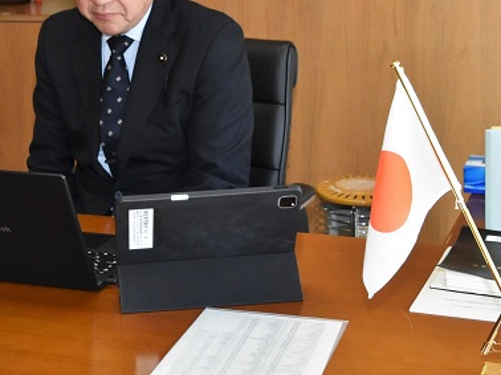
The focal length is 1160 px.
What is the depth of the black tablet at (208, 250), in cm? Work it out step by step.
Opposite edges: (115, 256), (296, 244)
Physical size ≈ 27.8 cm
Size in the image = √((296 - 115)² + (256 - 244)²) = 181 px
Depth = focal length × physical size / size in the image = 1160 × 27.8 / 181 = 178.2 cm
